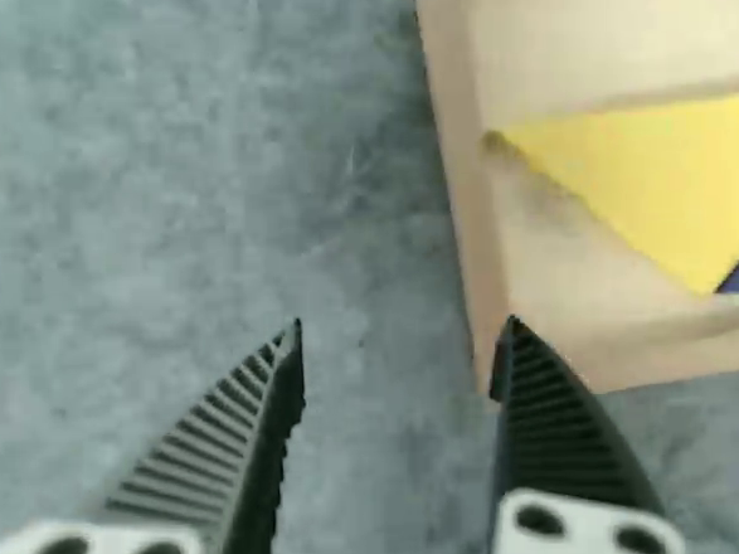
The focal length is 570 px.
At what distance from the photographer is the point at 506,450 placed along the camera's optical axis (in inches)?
3.52

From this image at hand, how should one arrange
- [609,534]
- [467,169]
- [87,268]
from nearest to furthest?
[609,534], [467,169], [87,268]

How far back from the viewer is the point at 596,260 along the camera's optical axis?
149 mm

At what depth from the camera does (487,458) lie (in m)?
0.166

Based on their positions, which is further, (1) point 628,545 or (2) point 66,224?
(2) point 66,224

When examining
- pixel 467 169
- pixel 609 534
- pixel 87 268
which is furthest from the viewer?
pixel 87 268

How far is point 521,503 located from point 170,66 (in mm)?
131

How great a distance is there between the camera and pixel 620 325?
0.499ft

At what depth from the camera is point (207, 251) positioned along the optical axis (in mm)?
158

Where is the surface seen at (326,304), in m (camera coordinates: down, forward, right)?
(0.008, 0.159, -0.012)

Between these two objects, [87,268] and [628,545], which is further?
[87,268]

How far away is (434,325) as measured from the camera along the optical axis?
159 millimetres

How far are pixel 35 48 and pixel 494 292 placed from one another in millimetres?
133

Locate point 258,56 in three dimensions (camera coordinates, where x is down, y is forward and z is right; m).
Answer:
(-0.057, 0.148, -0.029)

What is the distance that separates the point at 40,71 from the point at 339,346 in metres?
0.107

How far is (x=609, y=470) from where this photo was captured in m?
0.085

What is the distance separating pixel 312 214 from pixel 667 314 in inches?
3.85

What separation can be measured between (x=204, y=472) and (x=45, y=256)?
0.344 feet

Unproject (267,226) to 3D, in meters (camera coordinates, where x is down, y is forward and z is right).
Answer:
(-0.014, 0.157, -0.028)

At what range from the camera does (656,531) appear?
0.073m

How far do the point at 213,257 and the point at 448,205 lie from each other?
6.7cm

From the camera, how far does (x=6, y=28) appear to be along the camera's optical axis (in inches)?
5.66

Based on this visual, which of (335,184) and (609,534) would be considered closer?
(609,534)
